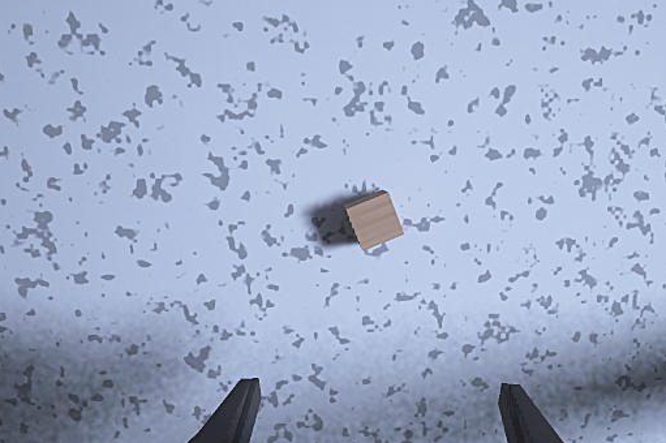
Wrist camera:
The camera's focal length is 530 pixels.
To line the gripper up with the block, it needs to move 3 mm to the left.
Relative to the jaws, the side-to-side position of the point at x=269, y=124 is 49 mm to the left.
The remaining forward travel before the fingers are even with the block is 93 mm.
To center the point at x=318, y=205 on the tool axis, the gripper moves 28 mm to the left and 6 mm up.
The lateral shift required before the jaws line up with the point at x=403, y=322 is 11 mm to the right.
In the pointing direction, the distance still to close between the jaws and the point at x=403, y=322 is 96 mm.
